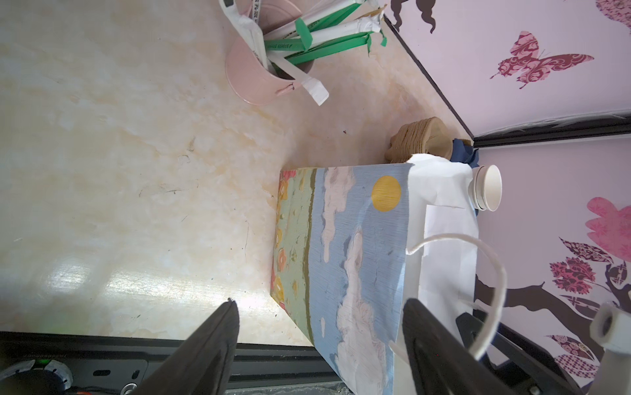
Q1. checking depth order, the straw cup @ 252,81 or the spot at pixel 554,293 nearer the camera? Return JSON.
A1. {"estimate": "straw cup @ 252,81"}

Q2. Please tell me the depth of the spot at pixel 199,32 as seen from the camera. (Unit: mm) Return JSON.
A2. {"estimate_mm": 319}

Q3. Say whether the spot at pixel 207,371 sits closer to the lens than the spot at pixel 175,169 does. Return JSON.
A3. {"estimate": true}

